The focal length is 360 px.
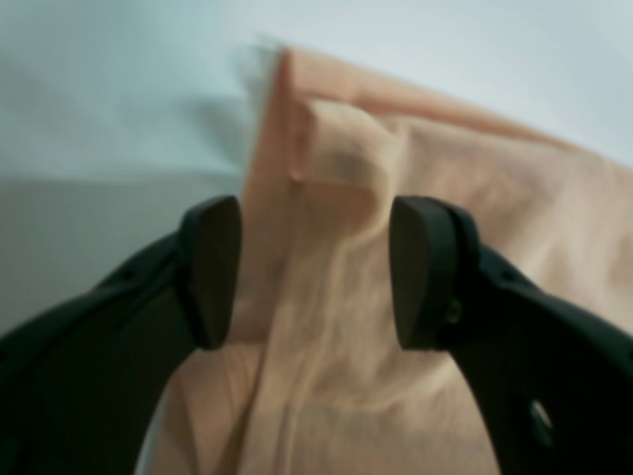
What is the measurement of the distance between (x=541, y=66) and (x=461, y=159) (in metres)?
0.057

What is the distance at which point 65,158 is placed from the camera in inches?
4.33

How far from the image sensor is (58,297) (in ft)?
0.367

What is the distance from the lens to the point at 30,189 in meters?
0.109

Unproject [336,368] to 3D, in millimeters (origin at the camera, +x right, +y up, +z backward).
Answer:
(7, -48, -131)

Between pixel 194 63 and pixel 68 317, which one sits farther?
pixel 194 63

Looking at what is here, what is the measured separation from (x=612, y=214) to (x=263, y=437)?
0.183 metres

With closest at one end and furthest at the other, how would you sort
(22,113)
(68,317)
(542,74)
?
(68,317), (22,113), (542,74)

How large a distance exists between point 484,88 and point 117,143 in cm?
13.6

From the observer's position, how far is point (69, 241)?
0.112 m

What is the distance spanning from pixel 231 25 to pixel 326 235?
0.076 m

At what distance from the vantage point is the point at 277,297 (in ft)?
0.414

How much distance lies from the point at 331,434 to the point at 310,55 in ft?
0.454

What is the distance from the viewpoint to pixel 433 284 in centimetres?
8.0

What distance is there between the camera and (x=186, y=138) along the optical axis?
117 millimetres

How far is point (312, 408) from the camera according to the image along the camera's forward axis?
0.132 metres

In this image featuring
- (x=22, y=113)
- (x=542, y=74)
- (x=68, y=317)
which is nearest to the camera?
(x=68, y=317)

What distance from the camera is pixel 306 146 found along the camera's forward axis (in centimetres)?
12.3

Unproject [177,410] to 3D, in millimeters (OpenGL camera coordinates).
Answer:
(-47, -59, -122)

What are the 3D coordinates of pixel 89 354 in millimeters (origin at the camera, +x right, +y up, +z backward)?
(-38, -20, -61)

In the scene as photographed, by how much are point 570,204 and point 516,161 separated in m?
0.035

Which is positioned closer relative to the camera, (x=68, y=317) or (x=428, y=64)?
(x=68, y=317)

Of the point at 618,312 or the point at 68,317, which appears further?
the point at 618,312
